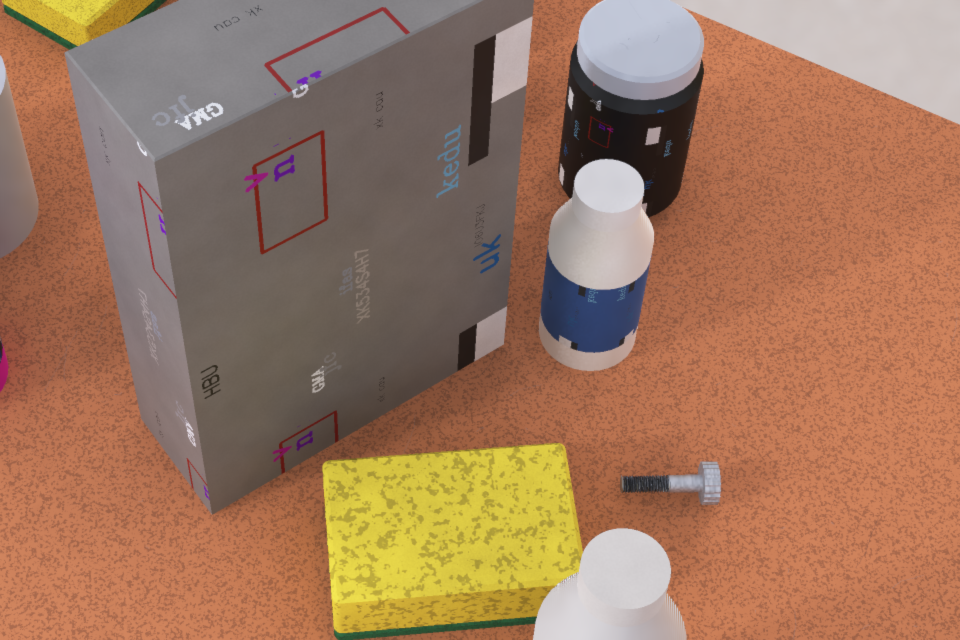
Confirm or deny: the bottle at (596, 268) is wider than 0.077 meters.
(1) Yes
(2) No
2
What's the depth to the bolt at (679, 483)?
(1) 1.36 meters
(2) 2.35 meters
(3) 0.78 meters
3
